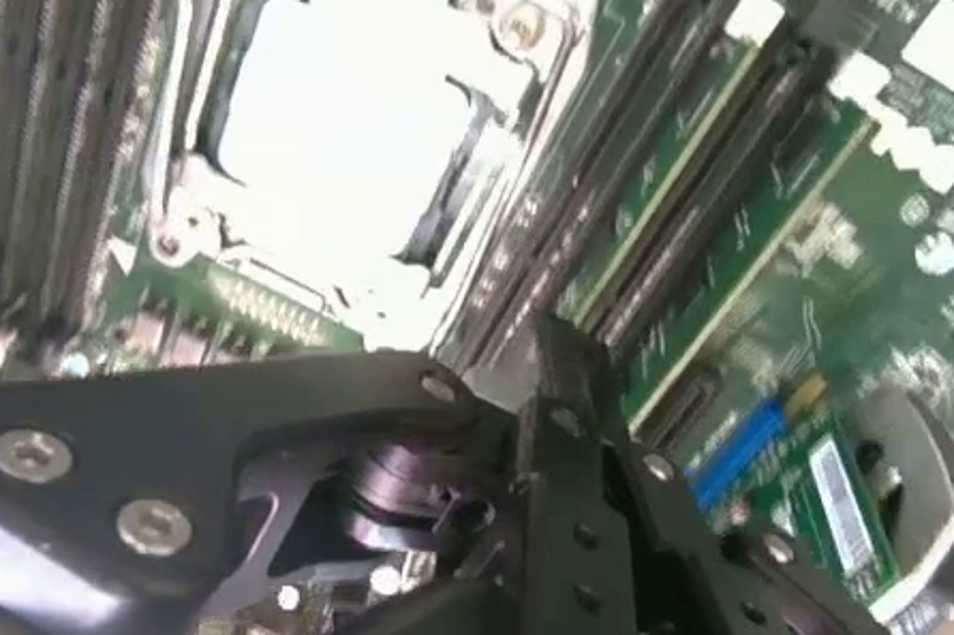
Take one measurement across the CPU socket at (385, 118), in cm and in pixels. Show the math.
True size ≈ 7.0 cm
Endpoints: (200, 69), (536, 159)
Apparent size = √((536 − 200)² + (159 − 69)²) = 348 px
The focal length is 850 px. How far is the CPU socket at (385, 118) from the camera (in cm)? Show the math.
Distance = focal length × true size / apparent size = 850 × 7.0 / 348 = 17.1 cm
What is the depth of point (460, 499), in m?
0.120
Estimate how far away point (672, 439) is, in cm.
20.7
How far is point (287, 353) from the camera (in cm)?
21.0
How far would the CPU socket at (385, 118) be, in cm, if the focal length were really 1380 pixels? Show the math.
Distance = focal length × true size / apparent size = 1380 × 7.0 / 348 = 27.8 cm
